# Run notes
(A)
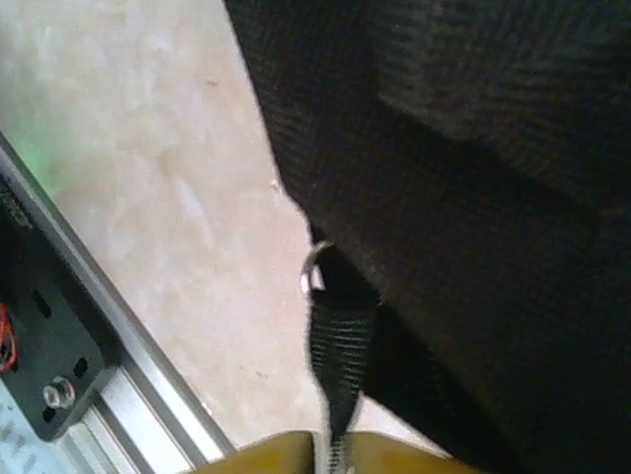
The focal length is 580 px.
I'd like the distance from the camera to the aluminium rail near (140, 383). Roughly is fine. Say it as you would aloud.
Two hundred forty-six millimetres
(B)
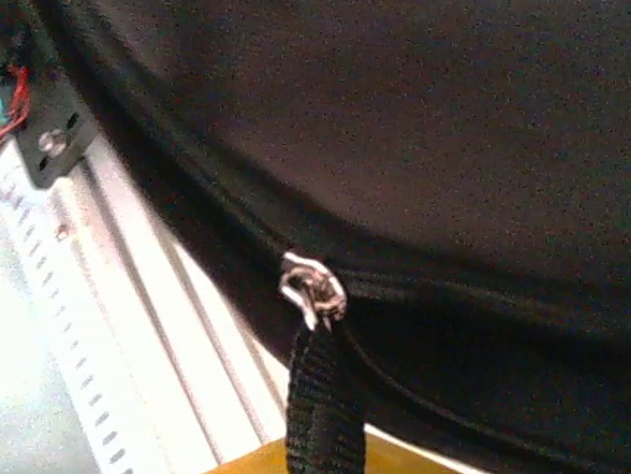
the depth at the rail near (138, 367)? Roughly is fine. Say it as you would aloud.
Two hundred ninety millimetres
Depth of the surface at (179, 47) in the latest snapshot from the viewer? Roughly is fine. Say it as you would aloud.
Two hundred seventy-nine millimetres
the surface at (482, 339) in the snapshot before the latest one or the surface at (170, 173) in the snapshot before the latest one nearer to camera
The surface at (482, 339) in the snapshot before the latest one
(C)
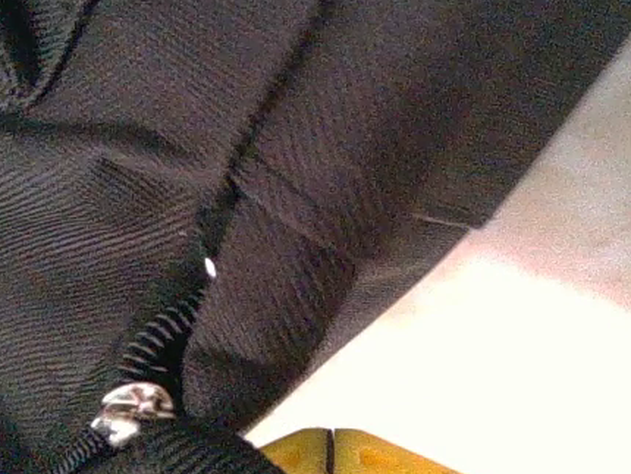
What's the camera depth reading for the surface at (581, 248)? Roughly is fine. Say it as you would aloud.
One hundred forty millimetres
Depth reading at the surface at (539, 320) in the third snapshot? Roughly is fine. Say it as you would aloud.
One hundred forty-six millimetres
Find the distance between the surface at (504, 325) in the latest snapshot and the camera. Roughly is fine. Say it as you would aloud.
One hundred fifty-one millimetres
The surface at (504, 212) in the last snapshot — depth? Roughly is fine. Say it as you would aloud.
One hundred forty-nine millimetres
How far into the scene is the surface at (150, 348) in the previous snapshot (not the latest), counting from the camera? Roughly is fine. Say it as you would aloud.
Two hundred eighty-four millimetres
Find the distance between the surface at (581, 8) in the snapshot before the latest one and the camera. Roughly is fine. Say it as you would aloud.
One hundred seventy-eight millimetres
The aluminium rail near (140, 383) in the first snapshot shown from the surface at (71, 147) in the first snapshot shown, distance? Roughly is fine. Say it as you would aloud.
One hundred six millimetres
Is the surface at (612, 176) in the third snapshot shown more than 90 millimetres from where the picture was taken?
Yes
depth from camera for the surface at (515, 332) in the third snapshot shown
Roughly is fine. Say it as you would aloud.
One hundred forty-nine millimetres
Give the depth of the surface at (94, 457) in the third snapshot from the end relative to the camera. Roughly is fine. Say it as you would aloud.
Two hundred sixty-five millimetres
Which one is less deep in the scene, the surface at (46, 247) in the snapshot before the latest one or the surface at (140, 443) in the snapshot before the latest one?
The surface at (140, 443) in the snapshot before the latest one
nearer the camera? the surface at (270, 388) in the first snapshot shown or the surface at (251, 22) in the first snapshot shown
The surface at (251, 22) in the first snapshot shown
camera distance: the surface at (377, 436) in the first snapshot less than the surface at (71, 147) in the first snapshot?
Yes
